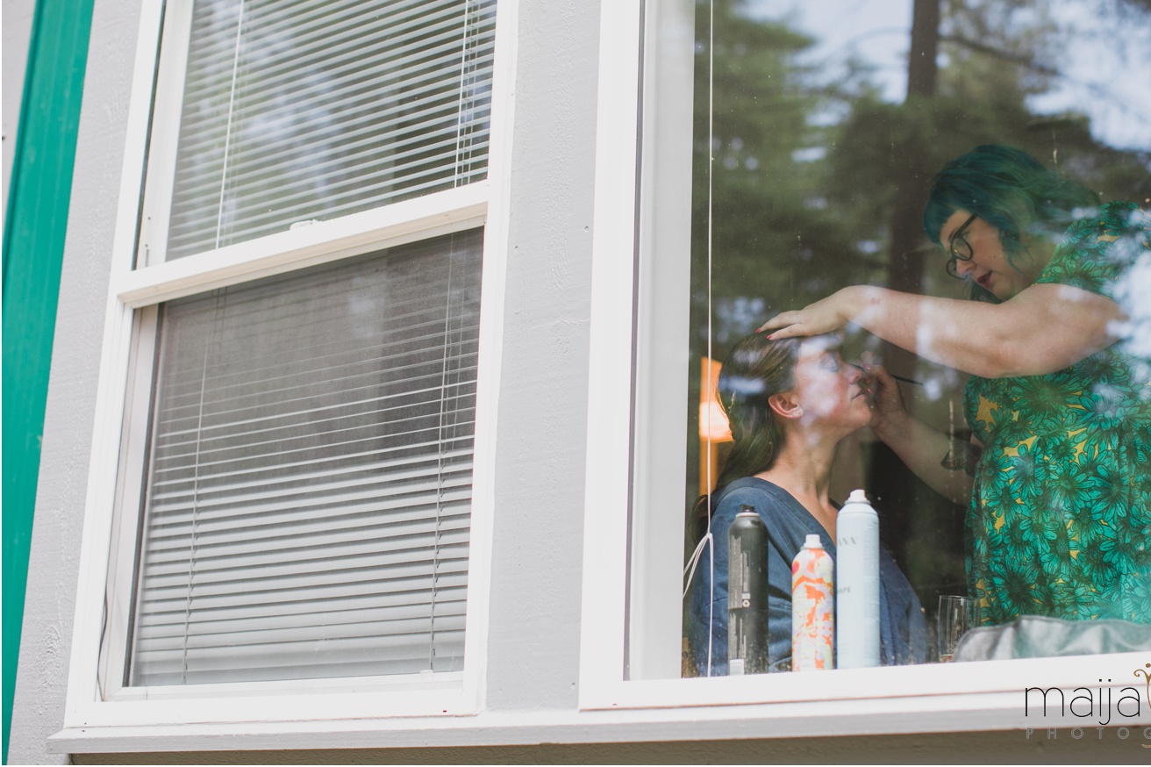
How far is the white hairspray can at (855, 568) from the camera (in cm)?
188.4
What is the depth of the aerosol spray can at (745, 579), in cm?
195.6
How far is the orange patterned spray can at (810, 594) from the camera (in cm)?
186.4
